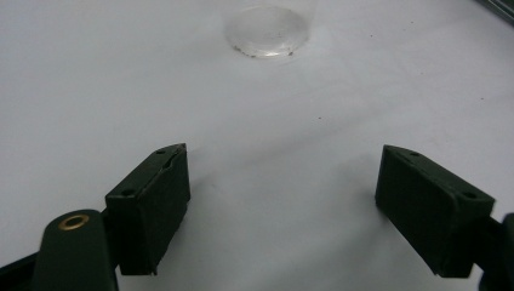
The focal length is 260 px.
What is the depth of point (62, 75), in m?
0.136
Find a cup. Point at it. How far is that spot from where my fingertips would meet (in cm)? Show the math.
Where the fingertips would meet: at (280, 160), depth ≈ 11.2 cm
Cup: at (267, 23), depth ≈ 15.4 cm
Ahead = object depth - fingertip depth = 15.4 - 11.2 = 4.2 cm
Right of the fingertips ≈ -0.4 cm
Down from the fingertips ≈ -7.8 cm
Total distance = sqrt(ahead^2 + right^2 + down^2) = sqrt(4.2^2 + (-0.4)^2 + (-7.8)^2) = 8.9 cm
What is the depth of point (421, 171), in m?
0.070
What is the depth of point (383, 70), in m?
0.136
